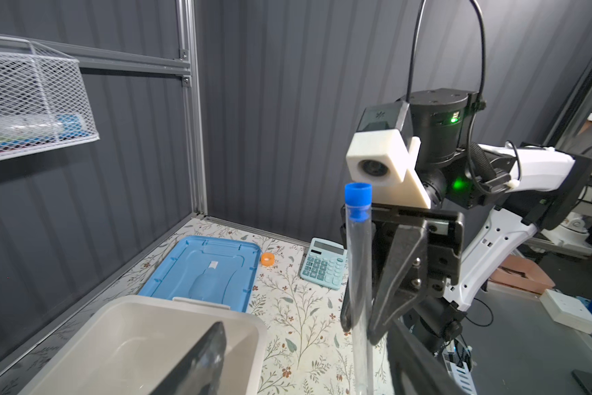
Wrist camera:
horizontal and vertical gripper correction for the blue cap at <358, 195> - 31 mm to the right / 34 mm up
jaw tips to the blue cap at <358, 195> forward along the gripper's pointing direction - 54 mm
